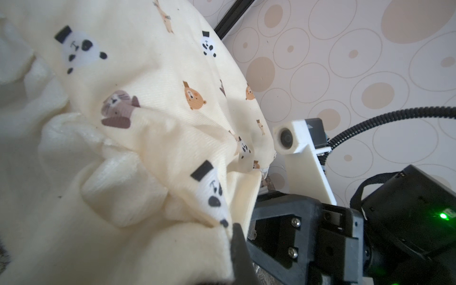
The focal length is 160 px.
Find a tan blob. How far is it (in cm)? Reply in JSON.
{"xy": [377, 96], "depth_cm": 38.5}
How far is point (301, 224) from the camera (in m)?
0.12
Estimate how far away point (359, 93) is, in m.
0.40
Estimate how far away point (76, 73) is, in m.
0.10
